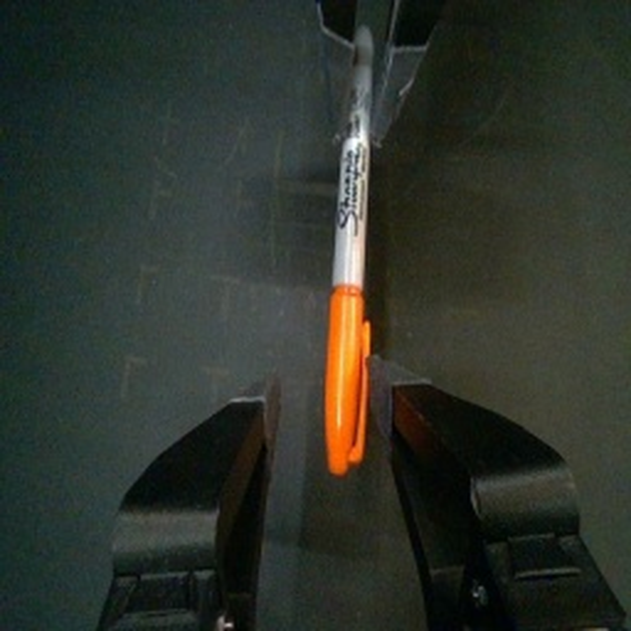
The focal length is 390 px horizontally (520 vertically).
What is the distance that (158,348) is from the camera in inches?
7.62

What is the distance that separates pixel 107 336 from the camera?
19.5 centimetres

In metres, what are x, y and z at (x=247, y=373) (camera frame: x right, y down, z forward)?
(-0.033, 0.020, 0.191)

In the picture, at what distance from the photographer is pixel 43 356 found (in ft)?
0.631

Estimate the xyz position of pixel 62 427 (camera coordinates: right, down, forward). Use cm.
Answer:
(-12.3, 3.9, 18.6)

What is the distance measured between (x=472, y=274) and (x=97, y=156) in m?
0.209

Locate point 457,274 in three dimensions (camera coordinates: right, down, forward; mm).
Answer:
(73, -17, 197)

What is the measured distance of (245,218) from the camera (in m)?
0.207

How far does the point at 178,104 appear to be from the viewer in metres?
0.220

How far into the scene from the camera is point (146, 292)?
0.199m

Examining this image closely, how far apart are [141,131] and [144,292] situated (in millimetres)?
72

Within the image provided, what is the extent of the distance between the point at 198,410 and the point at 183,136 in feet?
0.378

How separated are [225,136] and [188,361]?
0.317 feet

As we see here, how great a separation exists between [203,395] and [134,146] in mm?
114

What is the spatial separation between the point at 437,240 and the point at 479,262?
2.3cm

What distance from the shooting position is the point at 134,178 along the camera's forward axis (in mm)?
211

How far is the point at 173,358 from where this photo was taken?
0.193 metres

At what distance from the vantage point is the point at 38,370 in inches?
7.51
